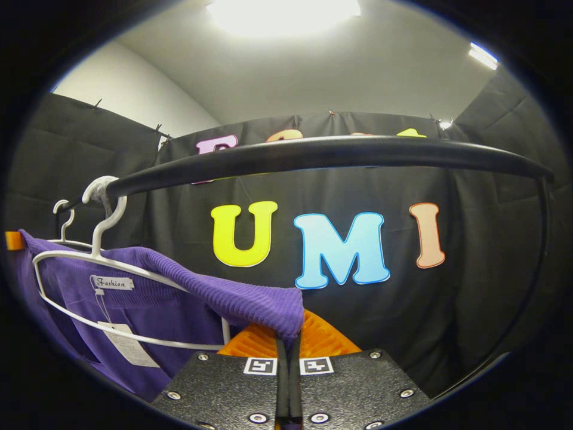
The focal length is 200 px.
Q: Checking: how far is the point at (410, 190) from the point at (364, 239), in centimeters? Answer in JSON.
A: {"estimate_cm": 34.6}
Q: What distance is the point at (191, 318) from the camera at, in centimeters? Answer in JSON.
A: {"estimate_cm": 14.5}
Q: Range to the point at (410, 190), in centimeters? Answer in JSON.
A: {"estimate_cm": 70.8}
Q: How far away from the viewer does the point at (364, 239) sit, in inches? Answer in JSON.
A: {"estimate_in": 26.2}
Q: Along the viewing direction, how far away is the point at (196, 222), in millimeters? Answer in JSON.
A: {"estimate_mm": 844}
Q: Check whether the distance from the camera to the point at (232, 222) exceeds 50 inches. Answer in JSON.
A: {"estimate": false}
